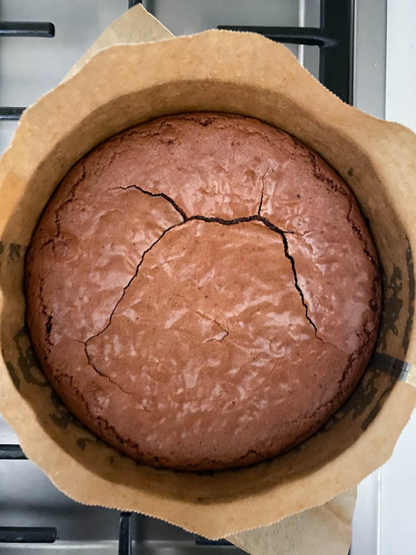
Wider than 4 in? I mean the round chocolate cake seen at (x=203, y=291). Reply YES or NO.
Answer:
YES.
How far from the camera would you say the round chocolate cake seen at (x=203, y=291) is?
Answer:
Somewhere near 17.8 in.
